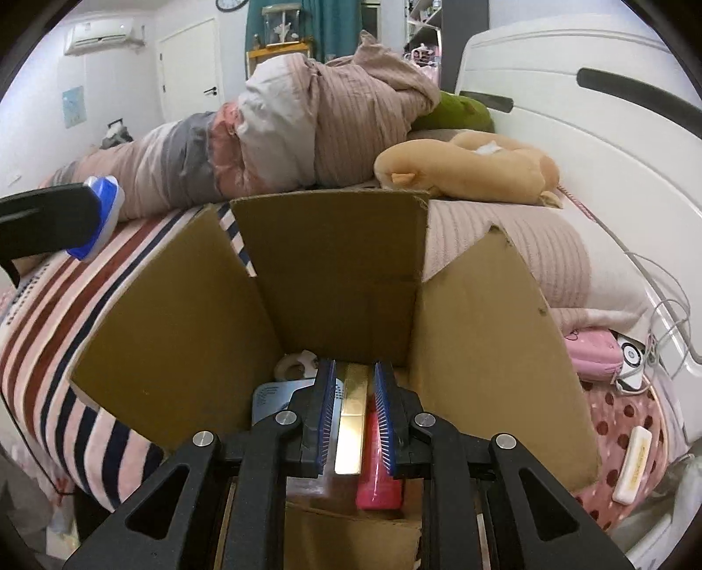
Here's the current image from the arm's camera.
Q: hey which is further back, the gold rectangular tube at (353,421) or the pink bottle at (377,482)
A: gold rectangular tube
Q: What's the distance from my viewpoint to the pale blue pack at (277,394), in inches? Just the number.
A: 8.2
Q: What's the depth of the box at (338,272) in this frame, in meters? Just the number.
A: 0.193
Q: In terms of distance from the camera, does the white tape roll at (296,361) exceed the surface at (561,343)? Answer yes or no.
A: yes
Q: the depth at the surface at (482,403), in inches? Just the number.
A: 3.9
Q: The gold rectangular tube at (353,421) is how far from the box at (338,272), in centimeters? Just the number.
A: 11.5
